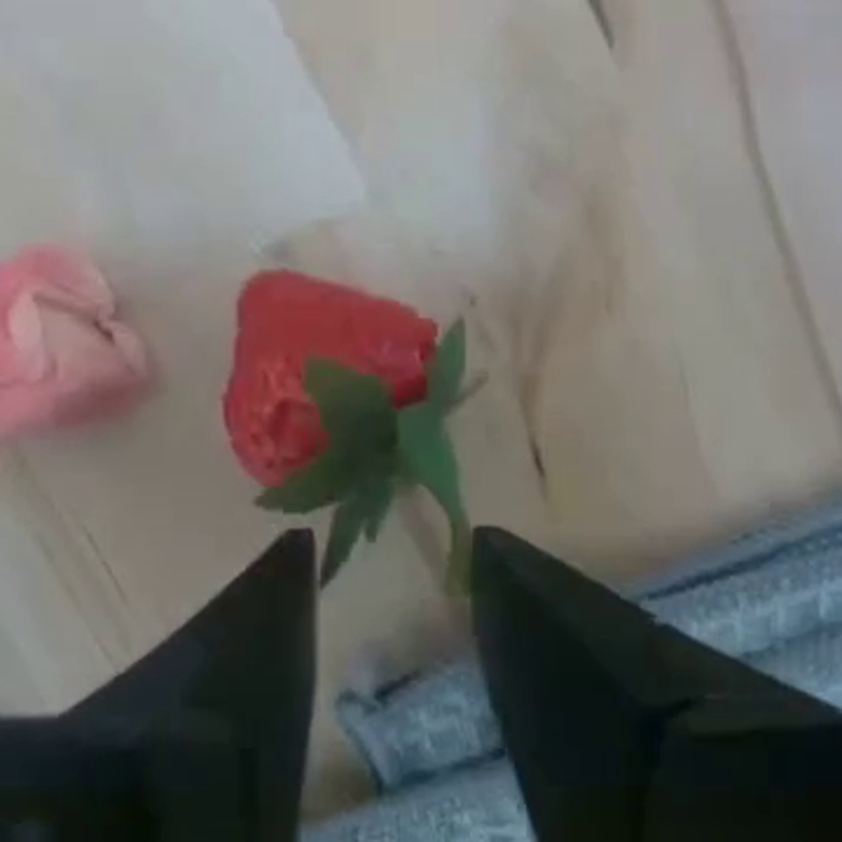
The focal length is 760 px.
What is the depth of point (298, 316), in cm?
10.4
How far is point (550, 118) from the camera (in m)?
0.123
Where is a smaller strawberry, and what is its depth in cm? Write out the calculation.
Position in the image: (344, 387)
Endpoints: (228, 429), (443, 429)
Span in the image = 443 - 228 = 215 px
Actual span: about 3.1 cm
Depth = focal length * actual span / span in the image = 760 * 3.1 / 215 = 11.0 cm
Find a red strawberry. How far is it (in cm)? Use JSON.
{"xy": [307, 316], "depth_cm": 10.4}
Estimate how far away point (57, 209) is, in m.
0.125
